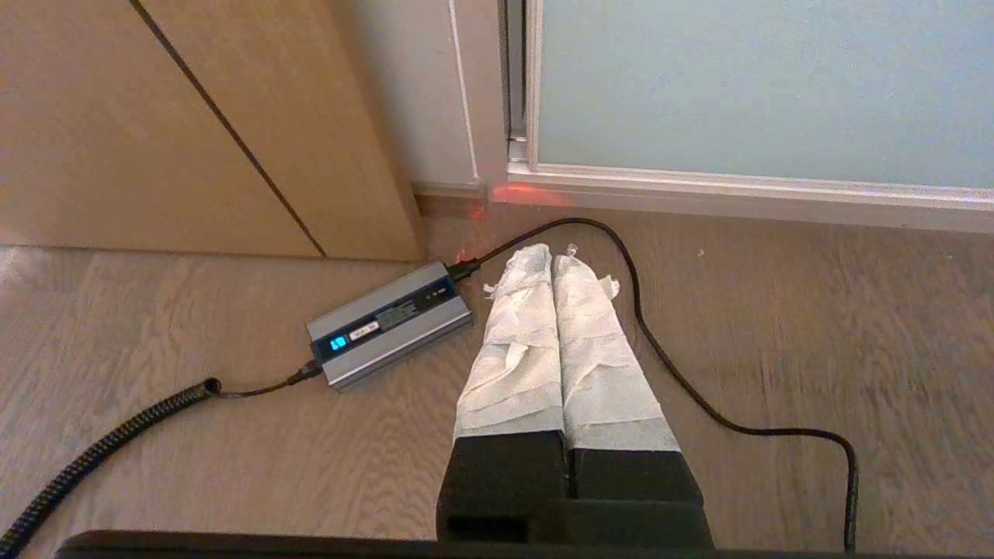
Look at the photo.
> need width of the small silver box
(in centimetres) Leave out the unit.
11.0
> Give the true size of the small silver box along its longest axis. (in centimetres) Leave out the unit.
22.5
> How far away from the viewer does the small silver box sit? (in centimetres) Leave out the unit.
74.1
